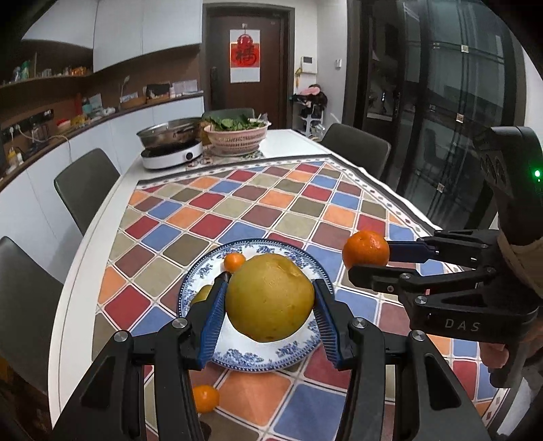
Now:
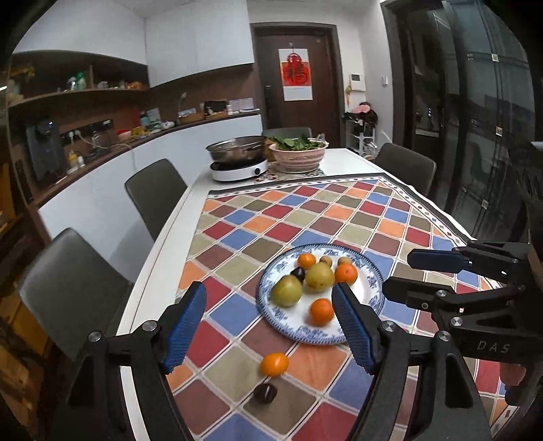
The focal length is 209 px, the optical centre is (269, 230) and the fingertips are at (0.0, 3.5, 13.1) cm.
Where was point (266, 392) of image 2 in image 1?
[199, 429]
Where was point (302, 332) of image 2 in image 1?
[232, 357]
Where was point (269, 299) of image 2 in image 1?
[190, 314]
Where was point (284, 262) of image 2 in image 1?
[208, 265]
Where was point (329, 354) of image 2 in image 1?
[267, 382]
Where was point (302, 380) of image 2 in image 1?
[238, 414]
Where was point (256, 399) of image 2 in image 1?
[190, 438]
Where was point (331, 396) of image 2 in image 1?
[277, 431]
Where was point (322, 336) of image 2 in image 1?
[257, 362]
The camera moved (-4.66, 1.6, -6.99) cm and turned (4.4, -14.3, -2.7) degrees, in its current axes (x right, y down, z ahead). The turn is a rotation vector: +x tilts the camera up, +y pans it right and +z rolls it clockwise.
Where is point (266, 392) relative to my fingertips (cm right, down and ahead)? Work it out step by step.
Match in image 1: (199, 429)
Lens distortion: too large to triangulate
Depth by eye ≈ 19.1 cm
Right of the camera ≈ -0.3 cm
Down from the camera ≈ 18.9 cm
From the fingertips = (right, down, depth) − fingertips = (-0.3, 18.9, 19.1) − (0.0, 3.5, 13.1) = (-0.3, 15.4, 6.0) cm
Is that point where the fingertips would close? no
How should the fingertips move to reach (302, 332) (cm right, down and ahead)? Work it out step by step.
Match in image 1: (232, 357)
Lens distortion: too large to triangulate
Depth by eye ≈ 26.9 cm
Right of the camera ≈ 4.8 cm
Down from the camera ≈ 14.4 cm
From the fingertips = (right, down, depth) − fingertips = (4.8, 14.4, 26.9) − (0.0, 3.5, 13.1) = (4.8, 10.9, 13.8) cm
Is that point where the fingertips would close? no
